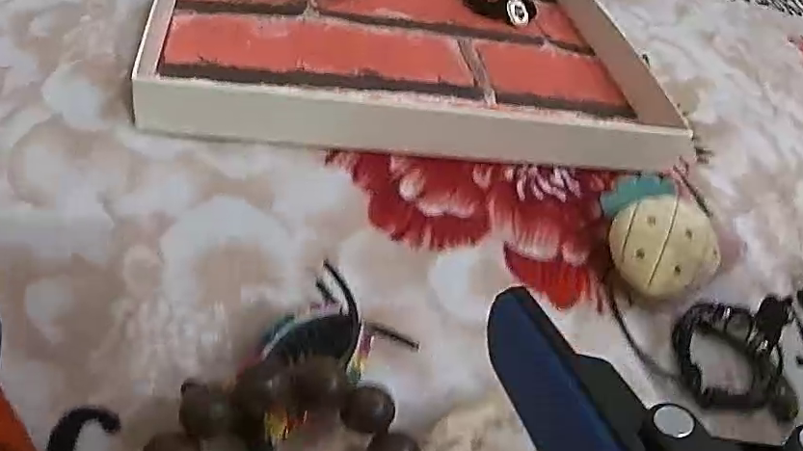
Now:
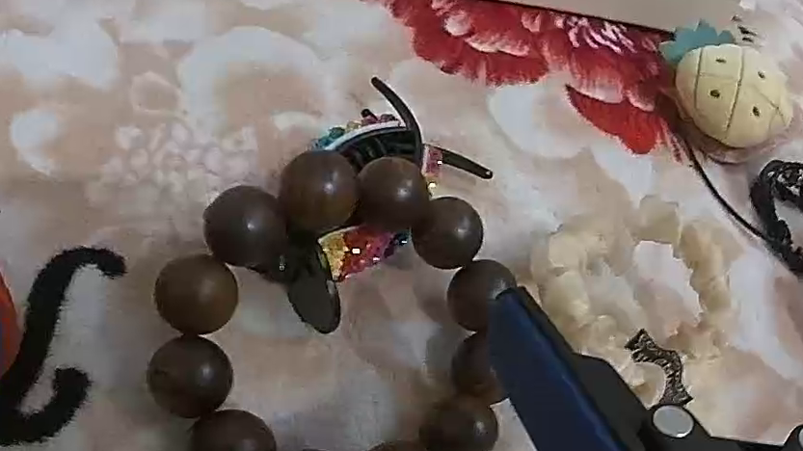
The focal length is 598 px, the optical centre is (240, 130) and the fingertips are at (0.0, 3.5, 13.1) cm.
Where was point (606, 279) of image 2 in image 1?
[505, 435]
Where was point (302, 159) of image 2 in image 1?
[250, 367]
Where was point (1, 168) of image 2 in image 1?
[19, 337]
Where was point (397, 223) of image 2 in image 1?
[327, 405]
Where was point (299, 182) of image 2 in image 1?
[247, 384]
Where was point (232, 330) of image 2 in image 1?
out of view
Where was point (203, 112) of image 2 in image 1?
[183, 287]
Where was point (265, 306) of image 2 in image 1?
out of view
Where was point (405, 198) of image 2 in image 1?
[333, 390]
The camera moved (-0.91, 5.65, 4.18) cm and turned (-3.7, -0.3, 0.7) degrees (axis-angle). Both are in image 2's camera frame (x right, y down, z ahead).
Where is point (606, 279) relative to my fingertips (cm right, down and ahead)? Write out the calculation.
In image 1: (505, 435)
Lens distortion: too large to triangulate
Depth by eye: about 16.0 cm
Right of the camera: about 11.7 cm
Down from the camera: about 4.8 cm
From the fingertips = (right, down, depth) - fingertips = (11.7, 4.8, 16.0) - (0.0, 3.5, 13.1) = (11.7, 1.3, 2.9) cm
Between the fingers? no
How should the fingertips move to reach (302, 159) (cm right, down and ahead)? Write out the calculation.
In image 1: (250, 367)
Lens distortion: too large to triangulate
Depth by eye: about 14.3 cm
Right of the camera = (x - centre x) * depth / focal length = (302 - 240) * 14.3 / 598 = 1.5 cm
Down from the camera = (y - centre y) * depth / focal length = (159 - 130) * 14.3 / 598 = 0.7 cm
From the fingertips = (right, down, depth) - fingertips = (1.5, 0.7, 14.3) - (0.0, 3.5, 13.1) = (1.5, -2.8, 1.2) cm
Between the fingers? no
